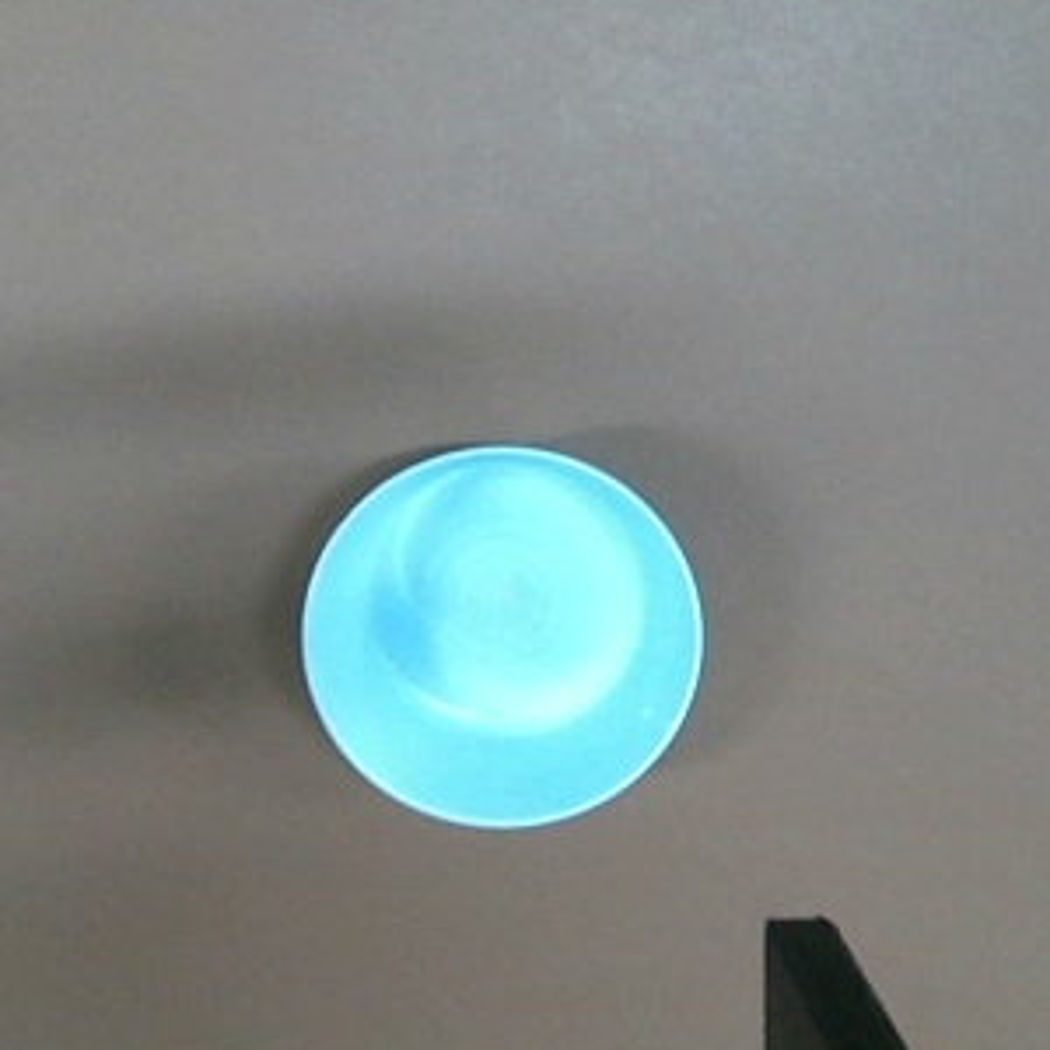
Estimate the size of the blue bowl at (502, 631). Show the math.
True span ≈ 12.6 cm
Edges: (363, 776), (640, 498)
Span in pixels = √((640 − 363)² + (776 − 498)²) = 392 px
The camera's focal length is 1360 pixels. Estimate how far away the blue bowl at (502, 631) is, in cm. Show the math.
Depth = focal length × true span ÷ span in pixels = 1360 × 12.6 ÷ 392 = 43.7 cm
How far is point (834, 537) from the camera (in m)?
0.441
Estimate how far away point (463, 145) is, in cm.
42.0
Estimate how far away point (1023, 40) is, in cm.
40.7
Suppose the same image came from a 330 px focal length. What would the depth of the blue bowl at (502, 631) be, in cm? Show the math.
Depth = focal length × true span ÷ span in pixels = 330 × 12.6 ÷ 392 = 10.6 cm
